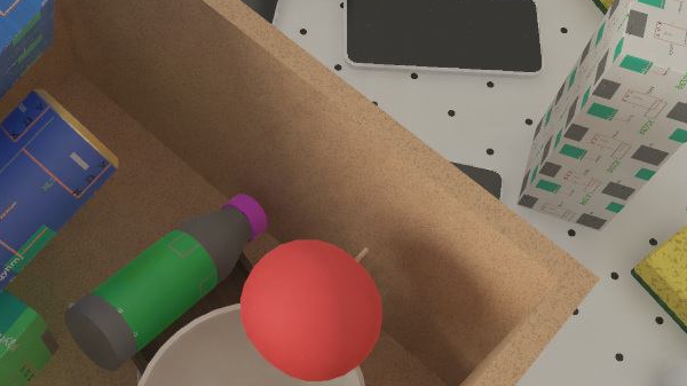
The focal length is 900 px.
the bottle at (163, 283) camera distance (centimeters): 52.5
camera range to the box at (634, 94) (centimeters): 54.0
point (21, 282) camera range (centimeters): 61.7
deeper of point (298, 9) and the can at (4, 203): point (298, 9)
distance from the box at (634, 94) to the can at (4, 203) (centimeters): 36.4
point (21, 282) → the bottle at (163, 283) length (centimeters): 15.1
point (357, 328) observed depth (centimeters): 43.5
